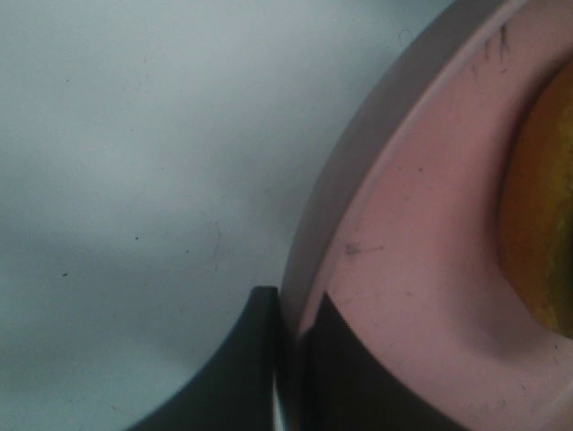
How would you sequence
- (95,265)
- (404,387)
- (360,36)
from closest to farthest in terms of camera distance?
(404,387) → (95,265) → (360,36)

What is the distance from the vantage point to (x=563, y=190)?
0.386 ft

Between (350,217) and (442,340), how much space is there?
0.247 ft

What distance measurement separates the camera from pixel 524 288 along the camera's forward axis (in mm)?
131

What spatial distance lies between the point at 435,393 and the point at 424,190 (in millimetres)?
68

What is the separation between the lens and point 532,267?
4.95 inches

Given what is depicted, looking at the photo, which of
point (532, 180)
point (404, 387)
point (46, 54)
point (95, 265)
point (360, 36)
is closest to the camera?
point (404, 387)

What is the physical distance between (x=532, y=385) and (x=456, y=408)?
0.100 feet

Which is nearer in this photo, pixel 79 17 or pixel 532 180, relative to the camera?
pixel 532 180

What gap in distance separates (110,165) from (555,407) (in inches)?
7.69

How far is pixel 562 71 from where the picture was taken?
0.384ft

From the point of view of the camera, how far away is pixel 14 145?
0.179 metres

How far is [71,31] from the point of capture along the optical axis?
0.175 metres

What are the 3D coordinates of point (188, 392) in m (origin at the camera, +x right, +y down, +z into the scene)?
(-0.015, 0.027, 0.072)

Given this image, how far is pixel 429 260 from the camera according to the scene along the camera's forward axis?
0.126 meters

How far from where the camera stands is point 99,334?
0.729ft

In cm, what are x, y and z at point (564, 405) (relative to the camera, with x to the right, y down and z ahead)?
(9.9, 6.8, 16.8)

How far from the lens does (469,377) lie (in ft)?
0.482

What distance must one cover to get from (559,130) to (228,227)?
0.519 ft

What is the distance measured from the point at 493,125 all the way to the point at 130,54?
0.468ft

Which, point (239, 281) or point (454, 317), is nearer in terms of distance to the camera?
point (454, 317)

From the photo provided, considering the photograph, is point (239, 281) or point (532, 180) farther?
point (239, 281)

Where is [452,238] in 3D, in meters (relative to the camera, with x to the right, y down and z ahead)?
(0.046, 0.006, 0.127)
